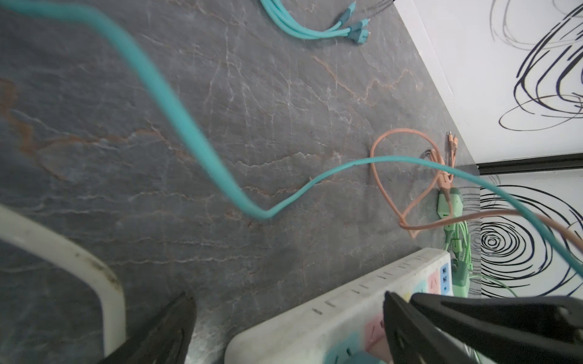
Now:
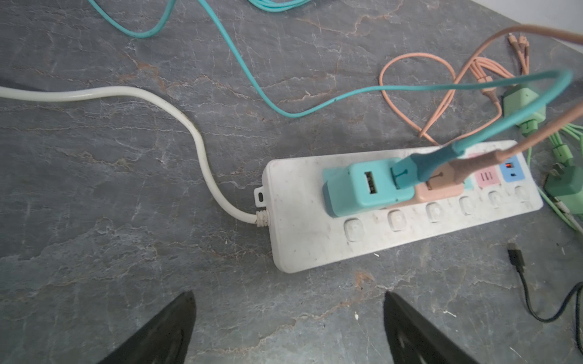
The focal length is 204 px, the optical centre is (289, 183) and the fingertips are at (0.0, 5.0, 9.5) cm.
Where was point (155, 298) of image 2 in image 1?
out of view
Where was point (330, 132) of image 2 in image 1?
[326, 238]
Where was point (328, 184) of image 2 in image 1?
out of view
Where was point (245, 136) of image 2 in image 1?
[217, 259]
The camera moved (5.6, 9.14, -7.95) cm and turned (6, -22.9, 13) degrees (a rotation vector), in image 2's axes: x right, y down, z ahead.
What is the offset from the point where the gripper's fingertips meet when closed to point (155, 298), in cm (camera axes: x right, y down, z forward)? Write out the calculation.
Match in image 1: out of view, so can't triangulate
Depth by eye ≈ 14.1 cm
Right of the camera ≈ -9.3 cm
Down from the camera ≈ 7.5 cm
Offset = (right, down, depth) - fingertips = (-9.3, 7.5, 14.1) - (0.0, 5.0, 9.5) = (-9.3, 2.5, 4.6) cm
Is that point where the fingertips would close? no
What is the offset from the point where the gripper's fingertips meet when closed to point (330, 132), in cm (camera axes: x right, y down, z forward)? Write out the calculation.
Match in image 1: (326, 238)
Lens distortion: small
With the camera's turn undone = (326, 238) rotated by (-6, 22.9, -13) degrees = (443, 252)
Disparity in y = 252 - 132 = 120 px
Pixels from centre = 252 - 183 = 69 px
Depth = (focal length · move down - pixels from centre · move ahead) / disparity = (204 · 9.14 - 69 · (-7.95)) / 120 = (1864.56 - (-548.55)) / 120 = 2413.11 / 120 = 20.1 cm
Right of the camera ≈ 4.1 cm
Down from the camera ≈ -4.8 cm
Offset = (right, down, depth) - fingertips = (4.1, -4.8, 20.1) - (0.0, 5.0, 9.5) = (4.1, -9.8, 10.6) cm
Is that point where the fingertips would close? no
